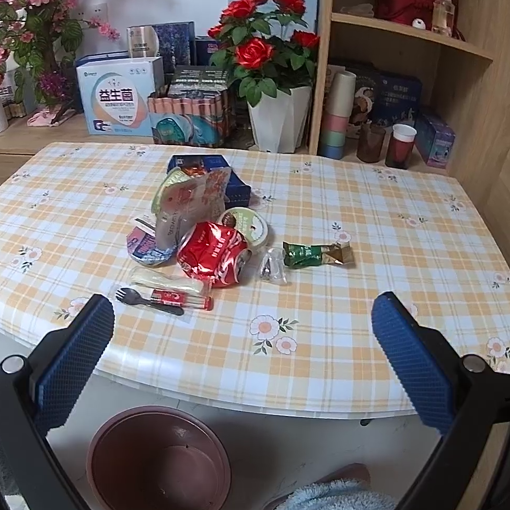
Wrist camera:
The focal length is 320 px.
When the blue box @ (x=433, y=138) is dragged toward the photo's centre, which side of it trails, left or right? Answer: Right
Say someone nudges the blue box @ (x=433, y=138) straight away from the middle of the picture. Would it slide right or left? Answer: Right
